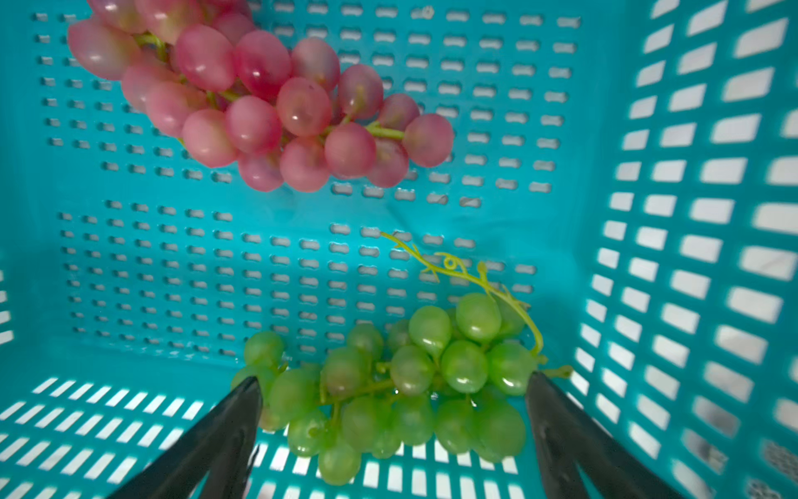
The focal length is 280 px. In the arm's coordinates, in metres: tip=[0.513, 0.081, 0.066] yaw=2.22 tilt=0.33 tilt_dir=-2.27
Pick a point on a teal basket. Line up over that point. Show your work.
Teal basket: at (616, 182)
Where the gripper would land: (395, 364)
Gap right in the picture: about 0.092 m
Gap up in the picture: about 0.070 m
Picture right, in the arm's axes = (cos(yaw), sin(yaw)) = (cos(2.22), sin(2.22)) = (-0.605, 0.797)
Picture up, in the arm's axes = (-sin(yaw), cos(yaw)) = (-0.797, -0.605)
Move = gap right * picture right + gap up * picture up = 0.092 * (-0.605, 0.797) + 0.070 * (-0.797, -0.605) = (-0.111, 0.031) m
Goal = tip + move = (0.513, 0.081) + (-0.111, 0.031) = (0.402, 0.112) m
Length of the move = sqrt((-0.111)^2 + 0.031^2) = 0.115 m
Already lined up (within 0.02 m)? 0.115 >= 0.02, so no
